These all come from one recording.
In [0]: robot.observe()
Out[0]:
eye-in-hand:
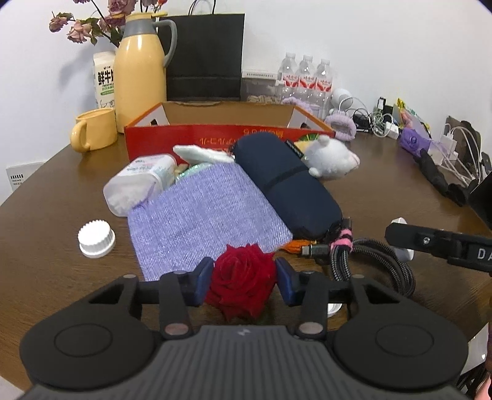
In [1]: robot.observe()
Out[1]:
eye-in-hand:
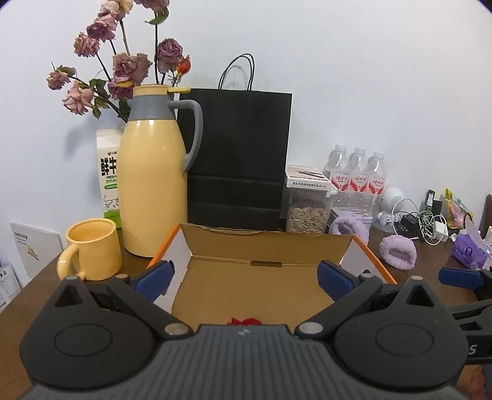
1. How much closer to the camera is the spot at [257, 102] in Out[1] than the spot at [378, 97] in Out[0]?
10.9 in
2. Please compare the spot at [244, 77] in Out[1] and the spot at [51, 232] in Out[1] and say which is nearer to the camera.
the spot at [244, 77] in Out[1]
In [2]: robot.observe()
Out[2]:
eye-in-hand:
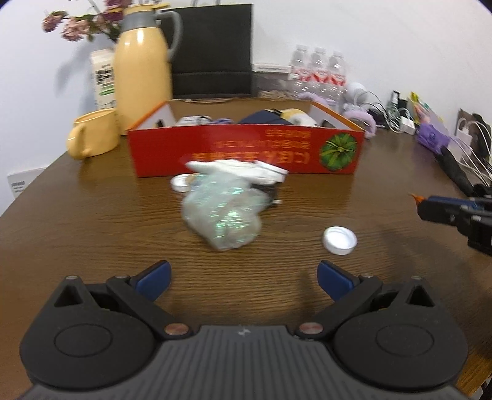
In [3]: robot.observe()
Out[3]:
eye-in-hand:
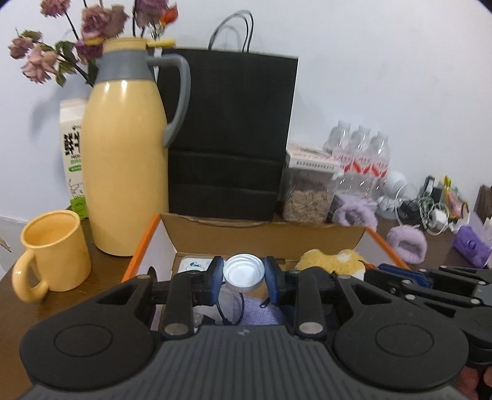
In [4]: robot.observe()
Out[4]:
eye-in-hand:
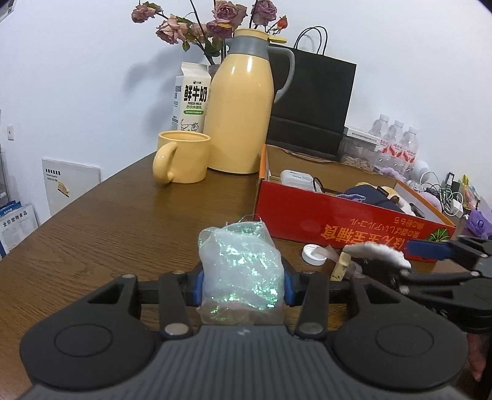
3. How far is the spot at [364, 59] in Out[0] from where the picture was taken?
approximately 25.4 in
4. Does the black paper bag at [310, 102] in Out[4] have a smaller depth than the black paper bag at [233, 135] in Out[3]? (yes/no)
no
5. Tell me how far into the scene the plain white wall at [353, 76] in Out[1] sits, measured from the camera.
approximately 20.4 in
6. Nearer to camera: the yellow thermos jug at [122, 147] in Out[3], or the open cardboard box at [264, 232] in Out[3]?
the yellow thermos jug
